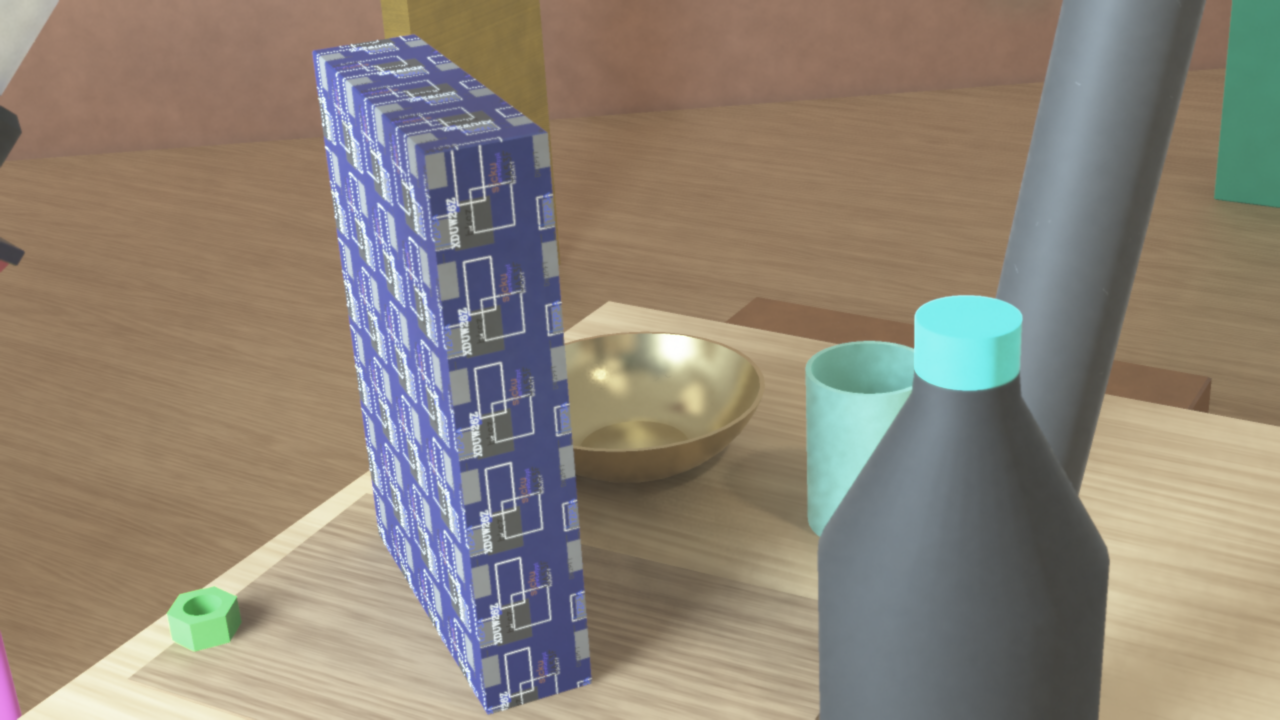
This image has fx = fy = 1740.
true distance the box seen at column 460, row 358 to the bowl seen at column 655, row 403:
37.2 cm
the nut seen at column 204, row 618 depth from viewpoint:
91.2 cm
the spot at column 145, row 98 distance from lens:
428.0 cm
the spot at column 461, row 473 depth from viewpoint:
79.3 cm
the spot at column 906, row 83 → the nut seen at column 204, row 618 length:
371.5 cm
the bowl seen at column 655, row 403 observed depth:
113.1 cm
